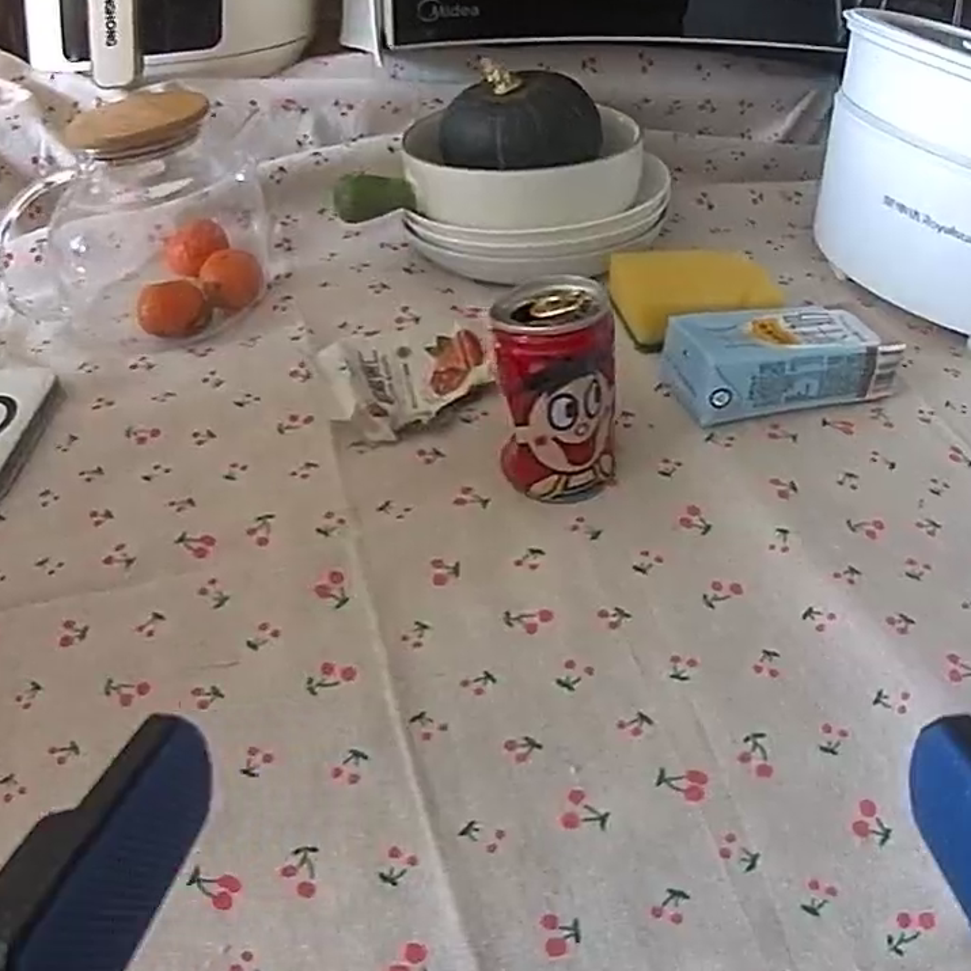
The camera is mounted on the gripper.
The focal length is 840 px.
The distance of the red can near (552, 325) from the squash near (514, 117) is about 0.212 metres.
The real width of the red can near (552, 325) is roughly 0.045 metres.
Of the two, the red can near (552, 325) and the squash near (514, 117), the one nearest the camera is the red can.
